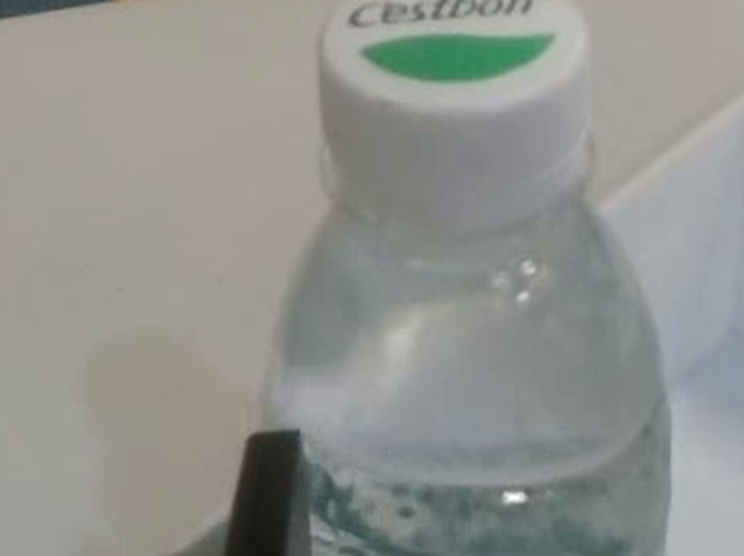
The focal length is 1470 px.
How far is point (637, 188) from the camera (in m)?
0.31
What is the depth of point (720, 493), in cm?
34.3
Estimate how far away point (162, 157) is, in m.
0.46
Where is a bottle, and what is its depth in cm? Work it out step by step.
Location: (467, 406)
Edge pixels: (276, 337), (654, 337)
Apparent span = 654 - 276 = 378 px
Real span: about 5.0 cm
Distance from the camera = focal length * real span / apparent span = 1470 * 5.0 / 378 = 19.4 cm
